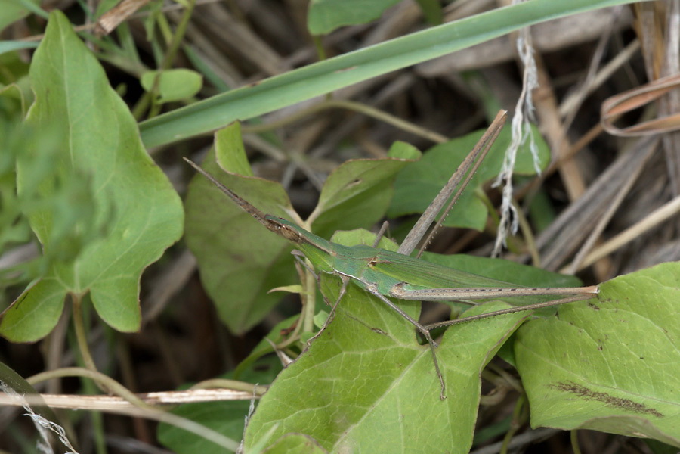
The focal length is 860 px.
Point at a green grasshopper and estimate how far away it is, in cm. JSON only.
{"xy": [405, 266], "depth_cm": 13.0}
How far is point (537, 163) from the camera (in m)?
0.147
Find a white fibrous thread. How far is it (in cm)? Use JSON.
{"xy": [519, 139], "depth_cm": 14.2}
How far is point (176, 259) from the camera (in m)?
0.183
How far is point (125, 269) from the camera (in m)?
0.125
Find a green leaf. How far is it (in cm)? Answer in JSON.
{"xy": [238, 237], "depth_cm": 14.1}
